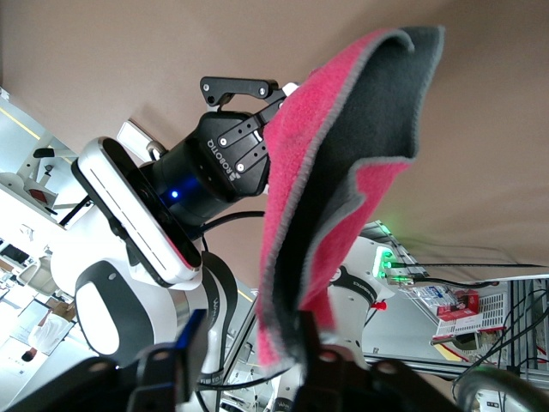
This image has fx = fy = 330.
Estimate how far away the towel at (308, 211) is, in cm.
16.1
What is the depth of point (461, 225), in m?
0.685
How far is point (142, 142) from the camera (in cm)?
91.4
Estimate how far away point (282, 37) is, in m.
0.533
